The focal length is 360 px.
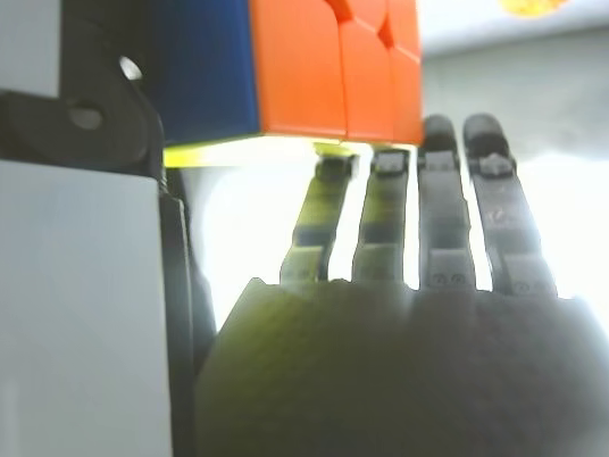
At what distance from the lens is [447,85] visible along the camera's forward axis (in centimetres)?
36.2

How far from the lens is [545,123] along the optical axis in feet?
1.03

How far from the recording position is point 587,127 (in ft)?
0.97

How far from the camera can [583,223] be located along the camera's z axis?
309 mm

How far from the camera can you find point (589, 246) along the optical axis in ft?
1.01

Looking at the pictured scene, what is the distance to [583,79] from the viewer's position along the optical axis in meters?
0.29

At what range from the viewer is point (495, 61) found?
0.33 m
